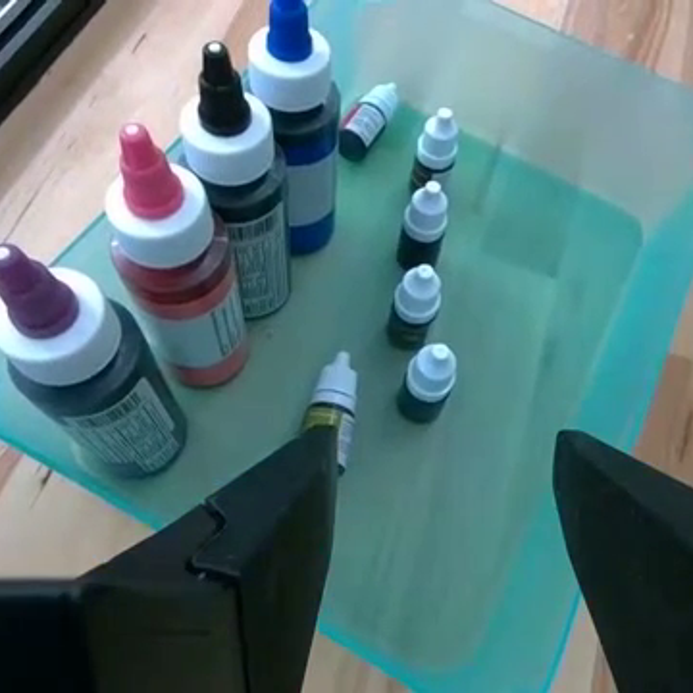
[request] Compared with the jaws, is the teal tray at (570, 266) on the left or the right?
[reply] right
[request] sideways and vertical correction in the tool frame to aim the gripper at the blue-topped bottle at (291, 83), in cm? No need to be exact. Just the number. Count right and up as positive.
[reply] (-5, 7)
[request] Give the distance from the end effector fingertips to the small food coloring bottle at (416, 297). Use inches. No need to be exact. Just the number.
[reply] 5
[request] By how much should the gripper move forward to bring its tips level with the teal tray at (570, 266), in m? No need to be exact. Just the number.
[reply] 0.20
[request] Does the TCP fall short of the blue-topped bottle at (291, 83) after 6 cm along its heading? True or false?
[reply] true
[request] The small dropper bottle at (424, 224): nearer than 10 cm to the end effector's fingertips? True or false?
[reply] false
